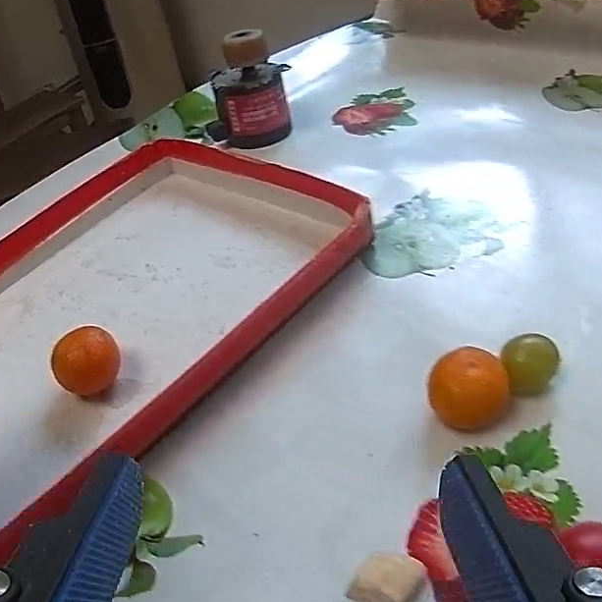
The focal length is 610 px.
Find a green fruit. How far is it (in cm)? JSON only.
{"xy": [529, 356], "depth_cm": 24.7}
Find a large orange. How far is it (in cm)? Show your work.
Pixel: (469, 387)
Endpoints: (427, 389), (510, 389)
Size in the image = 510 - 427 = 83 px
Actual size ≈ 3.5 cm
Depth = focal length * actual size / size in the image = 610 * 3.5 / 83 = 25.7 cm
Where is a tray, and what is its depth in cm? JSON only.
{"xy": [186, 249], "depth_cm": 38.0}
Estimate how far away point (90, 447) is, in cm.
27.9
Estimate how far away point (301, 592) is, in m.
0.211
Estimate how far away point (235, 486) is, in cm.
25.1
